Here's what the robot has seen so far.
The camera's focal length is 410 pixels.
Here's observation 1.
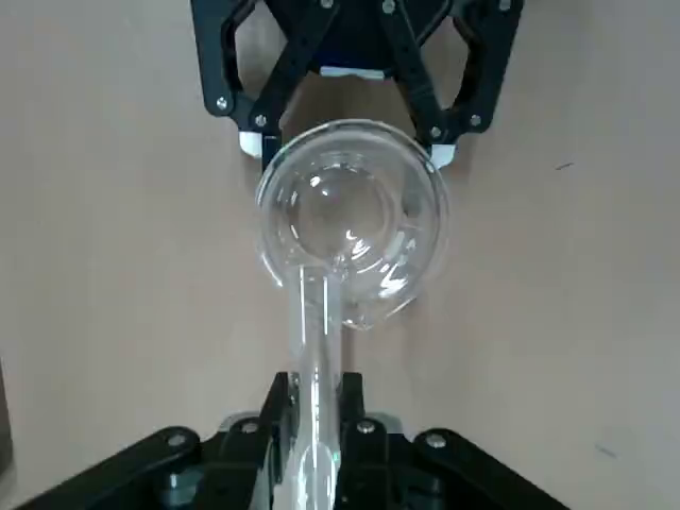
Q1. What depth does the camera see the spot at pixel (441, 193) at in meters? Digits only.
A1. 0.168

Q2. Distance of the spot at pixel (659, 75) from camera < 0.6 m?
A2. Yes.

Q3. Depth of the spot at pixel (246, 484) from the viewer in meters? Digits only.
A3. 0.082

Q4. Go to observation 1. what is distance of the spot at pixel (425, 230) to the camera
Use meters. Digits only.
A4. 0.185

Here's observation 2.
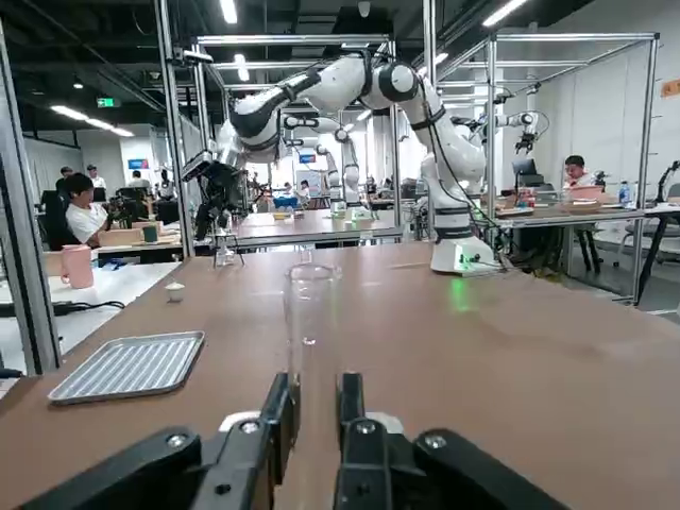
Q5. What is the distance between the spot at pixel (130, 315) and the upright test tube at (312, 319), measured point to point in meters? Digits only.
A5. 1.058

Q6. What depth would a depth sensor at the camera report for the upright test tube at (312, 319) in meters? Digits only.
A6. 0.139

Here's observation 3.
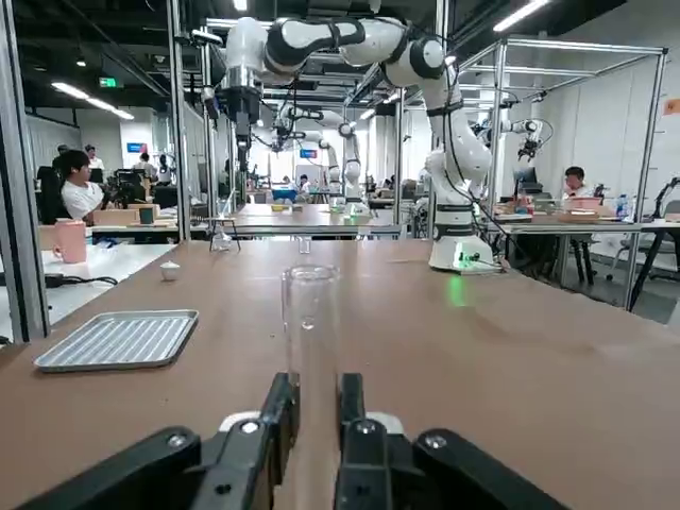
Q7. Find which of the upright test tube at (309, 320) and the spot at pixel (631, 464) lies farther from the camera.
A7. spot at pixel (631, 464)

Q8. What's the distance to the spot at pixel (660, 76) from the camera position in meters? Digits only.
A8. 2.767

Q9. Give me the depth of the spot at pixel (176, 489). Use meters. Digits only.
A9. 0.096

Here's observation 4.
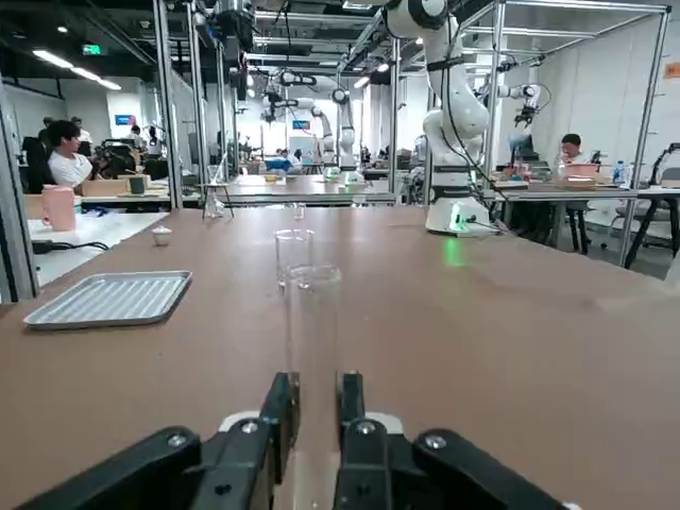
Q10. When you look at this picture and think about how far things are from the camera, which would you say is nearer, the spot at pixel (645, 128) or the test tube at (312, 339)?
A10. test tube at (312, 339)

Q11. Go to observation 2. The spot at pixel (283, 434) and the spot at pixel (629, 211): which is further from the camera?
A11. spot at pixel (629, 211)

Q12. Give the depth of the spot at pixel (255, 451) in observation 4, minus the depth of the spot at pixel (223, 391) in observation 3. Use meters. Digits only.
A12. -0.450

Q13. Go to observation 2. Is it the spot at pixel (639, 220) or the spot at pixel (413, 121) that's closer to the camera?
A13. spot at pixel (413, 121)

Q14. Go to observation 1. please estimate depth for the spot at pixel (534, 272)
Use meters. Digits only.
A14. 0.270

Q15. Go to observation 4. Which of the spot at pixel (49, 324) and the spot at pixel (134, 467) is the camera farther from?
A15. spot at pixel (49, 324)

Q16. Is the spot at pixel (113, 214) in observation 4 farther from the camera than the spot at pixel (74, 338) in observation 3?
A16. Yes.

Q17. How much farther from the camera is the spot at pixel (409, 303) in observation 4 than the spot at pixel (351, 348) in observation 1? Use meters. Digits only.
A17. 0.420

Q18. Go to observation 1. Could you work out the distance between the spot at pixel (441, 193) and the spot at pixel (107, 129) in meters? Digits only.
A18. 0.199

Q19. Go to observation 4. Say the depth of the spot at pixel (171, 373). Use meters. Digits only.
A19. 0.470

